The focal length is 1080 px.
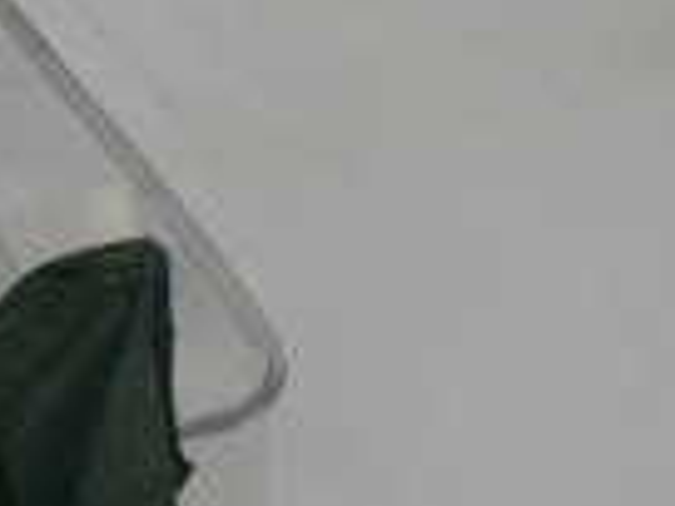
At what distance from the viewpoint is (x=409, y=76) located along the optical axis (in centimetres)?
36.9

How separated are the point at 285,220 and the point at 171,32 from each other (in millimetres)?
108

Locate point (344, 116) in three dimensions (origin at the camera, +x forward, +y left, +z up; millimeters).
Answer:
(347, -3, 42)

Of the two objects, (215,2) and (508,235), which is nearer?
(508,235)

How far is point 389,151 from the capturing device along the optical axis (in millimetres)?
332

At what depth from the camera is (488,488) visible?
231 mm

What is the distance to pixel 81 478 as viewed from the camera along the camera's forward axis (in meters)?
0.087

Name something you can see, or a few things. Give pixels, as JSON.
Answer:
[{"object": "clear bin", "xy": [210, 260]}]

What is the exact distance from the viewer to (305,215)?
0.303 m

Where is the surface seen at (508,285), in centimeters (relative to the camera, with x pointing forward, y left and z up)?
(28.7, -4.6, -0.9)

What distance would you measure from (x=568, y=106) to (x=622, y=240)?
0.234 ft

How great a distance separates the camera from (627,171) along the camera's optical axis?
1.101 ft

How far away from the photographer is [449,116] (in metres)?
0.352

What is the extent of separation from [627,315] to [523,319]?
29 millimetres

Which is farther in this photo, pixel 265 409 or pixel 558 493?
pixel 558 493

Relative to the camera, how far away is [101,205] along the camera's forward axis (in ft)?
0.652

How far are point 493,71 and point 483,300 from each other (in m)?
0.121

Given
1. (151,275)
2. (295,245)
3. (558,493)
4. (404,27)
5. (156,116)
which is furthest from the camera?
(404,27)
